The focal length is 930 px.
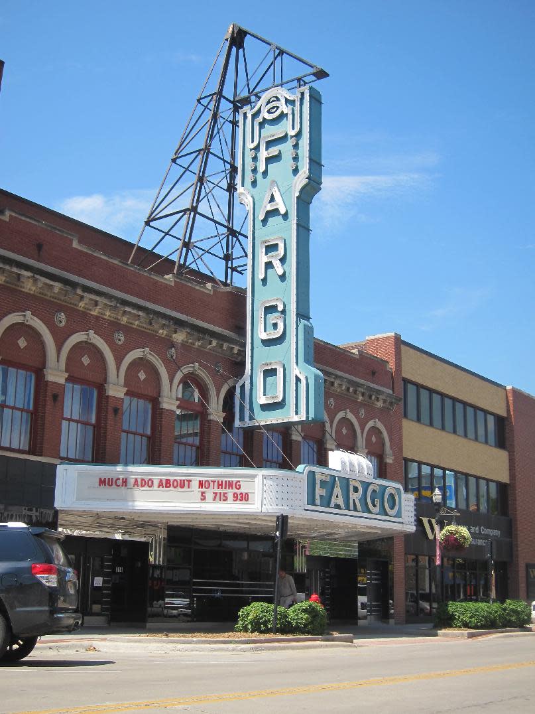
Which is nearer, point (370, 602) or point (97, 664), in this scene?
point (97, 664)

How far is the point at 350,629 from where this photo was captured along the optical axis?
32.9 metres

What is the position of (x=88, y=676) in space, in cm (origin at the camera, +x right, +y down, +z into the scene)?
(-248, 443, 1288)

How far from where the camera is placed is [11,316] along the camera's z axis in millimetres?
23766

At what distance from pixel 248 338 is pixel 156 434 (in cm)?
434

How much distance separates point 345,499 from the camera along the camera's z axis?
27250mm

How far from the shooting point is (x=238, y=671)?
1476 centimetres

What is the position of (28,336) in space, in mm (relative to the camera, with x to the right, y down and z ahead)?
(-6267, -531, 24391)

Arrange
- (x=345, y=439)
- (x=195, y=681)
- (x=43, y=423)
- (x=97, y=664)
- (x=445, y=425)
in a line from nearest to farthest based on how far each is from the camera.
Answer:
(x=195, y=681), (x=97, y=664), (x=43, y=423), (x=345, y=439), (x=445, y=425)

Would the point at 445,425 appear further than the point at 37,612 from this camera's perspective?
Yes

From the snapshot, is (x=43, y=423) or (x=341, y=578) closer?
(x=43, y=423)

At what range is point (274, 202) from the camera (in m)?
30.0

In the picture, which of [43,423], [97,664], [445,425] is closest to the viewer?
[97,664]

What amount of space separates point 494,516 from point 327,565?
44.5 feet

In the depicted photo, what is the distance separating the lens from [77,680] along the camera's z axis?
40.0ft

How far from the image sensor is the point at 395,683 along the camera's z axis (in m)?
13.0

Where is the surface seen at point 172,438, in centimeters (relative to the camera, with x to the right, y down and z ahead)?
(-287, 248, 2811)

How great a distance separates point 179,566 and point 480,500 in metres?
22.1

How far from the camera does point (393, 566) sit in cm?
3791

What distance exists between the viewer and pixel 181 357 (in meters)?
28.7

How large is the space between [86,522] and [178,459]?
3.82 metres

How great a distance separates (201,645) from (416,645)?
26.5ft

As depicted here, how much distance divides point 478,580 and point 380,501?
18235 millimetres
